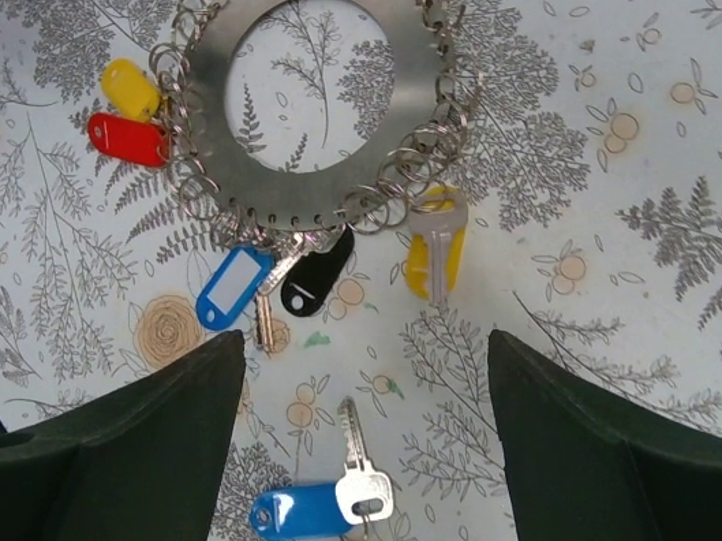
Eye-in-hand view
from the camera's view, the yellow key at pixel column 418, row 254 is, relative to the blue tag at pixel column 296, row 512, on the right.
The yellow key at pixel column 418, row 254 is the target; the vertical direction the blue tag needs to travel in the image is up.
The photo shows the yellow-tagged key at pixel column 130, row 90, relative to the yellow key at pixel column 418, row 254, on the left.
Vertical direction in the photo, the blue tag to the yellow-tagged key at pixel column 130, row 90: up.
